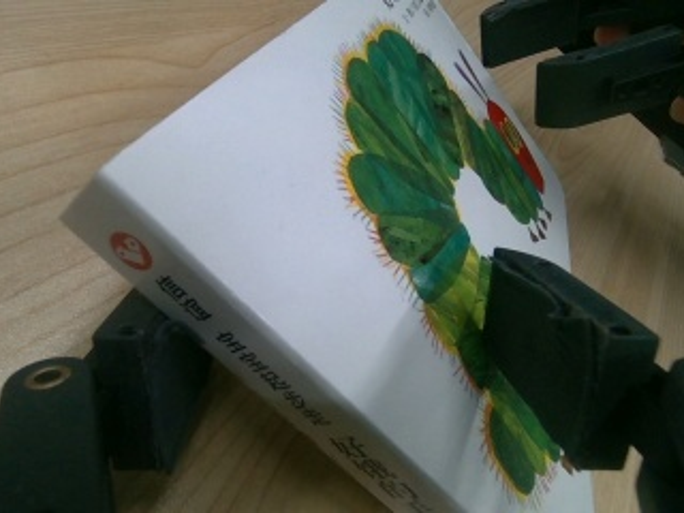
**Which is more close to camera, the spot at pixel <584, 231> or the spot at pixel <402, 146>?**
That would be the spot at pixel <402, 146>.

**depth from camera for the spot at pixel <315, 291>
(in centimeters)**
The depth is 6.8 centimetres.

**Depth estimate for the spot at pixel <520, 415>, please. (in centimeters)**
9.8 centimetres from the camera.

**which of the spot at pixel <586, 144> and the spot at pixel <490, 54> does the camera see from farther away**
The spot at pixel <586, 144> is the farther one.

**Give me the range from the camera to the spot at pixel <413, 304>. (in centimeters)**
Depth: 8.3 centimetres.

